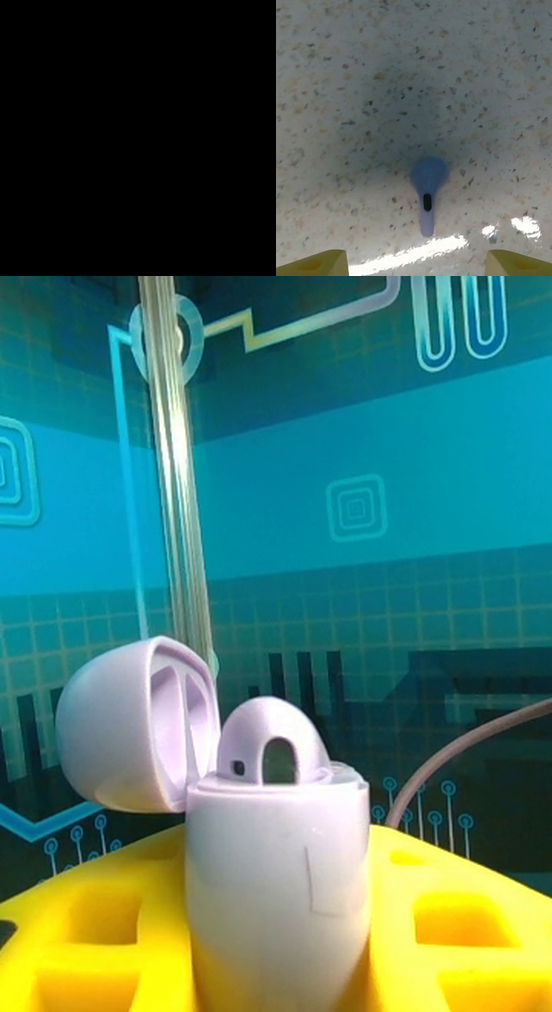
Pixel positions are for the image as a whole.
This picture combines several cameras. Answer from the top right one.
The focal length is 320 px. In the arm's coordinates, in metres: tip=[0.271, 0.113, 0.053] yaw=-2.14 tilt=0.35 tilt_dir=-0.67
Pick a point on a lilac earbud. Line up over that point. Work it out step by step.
Lilac earbud: pixel (430, 184)
Spot straight below the gripper: (412, 218)
Error right in the picture ≈ 0.007 m
Error up in the picture ≈ 0.017 m
Picture right, in the arm's axes = (cos(yaw), sin(yaw)) = (cos(-2.14), sin(-2.14)) = (-0.539, -0.842)
Picture up, in the arm's axes = (-sin(yaw), cos(yaw)) = (0.842, -0.539)
Move = error right * picture right + error up * picture up = 0.007 * (-0.539, -0.842) + 0.017 * (0.842, -0.539) = (0.011, -0.015) m
Goal = tip + move = (0.271, 0.113) + (0.011, -0.015) = (0.282, 0.098) m
Length of the move = sqrt(0.011^2 + (-0.015)^2) = 0.019 m
Already lined up (within 0.02 m)? 0.019 < 0.02, so yes
